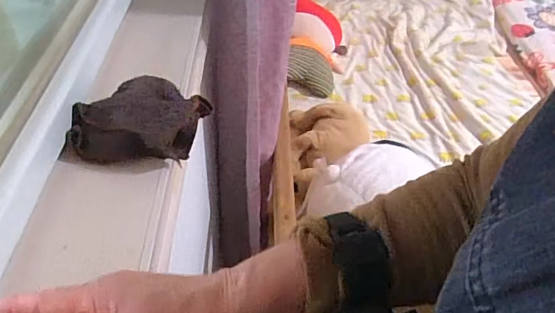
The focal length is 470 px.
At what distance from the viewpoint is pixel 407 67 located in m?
1.643

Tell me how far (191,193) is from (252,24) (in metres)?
0.331

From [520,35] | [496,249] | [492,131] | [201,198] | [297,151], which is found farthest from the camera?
[520,35]

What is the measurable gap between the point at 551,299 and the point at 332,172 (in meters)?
0.819

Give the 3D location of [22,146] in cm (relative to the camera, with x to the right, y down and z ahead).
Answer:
(-23.5, -0.9, 43.6)

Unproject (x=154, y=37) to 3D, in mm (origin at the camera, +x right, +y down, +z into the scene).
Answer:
(-188, -182, 727)

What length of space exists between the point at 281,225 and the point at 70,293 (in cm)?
58.9

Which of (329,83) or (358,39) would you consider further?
(358,39)

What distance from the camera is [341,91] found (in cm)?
160.6

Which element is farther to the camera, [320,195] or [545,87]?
[545,87]

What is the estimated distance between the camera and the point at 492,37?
5.922ft

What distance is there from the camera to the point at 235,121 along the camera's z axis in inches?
40.11

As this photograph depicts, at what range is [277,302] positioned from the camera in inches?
11.99

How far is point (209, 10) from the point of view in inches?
34.65

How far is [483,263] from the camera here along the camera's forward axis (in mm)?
217

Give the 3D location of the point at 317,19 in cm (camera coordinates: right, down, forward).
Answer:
(14.0, -47.6, 164.6)

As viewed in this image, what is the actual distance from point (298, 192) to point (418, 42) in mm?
896

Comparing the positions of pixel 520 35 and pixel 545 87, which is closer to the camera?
pixel 545 87

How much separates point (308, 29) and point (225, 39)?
724 mm

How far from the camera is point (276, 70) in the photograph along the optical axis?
2.799 ft

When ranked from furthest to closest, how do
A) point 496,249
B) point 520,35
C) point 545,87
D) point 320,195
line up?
point 520,35, point 545,87, point 320,195, point 496,249

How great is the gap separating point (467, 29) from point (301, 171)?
3.493 ft

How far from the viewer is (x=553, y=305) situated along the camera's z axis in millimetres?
188
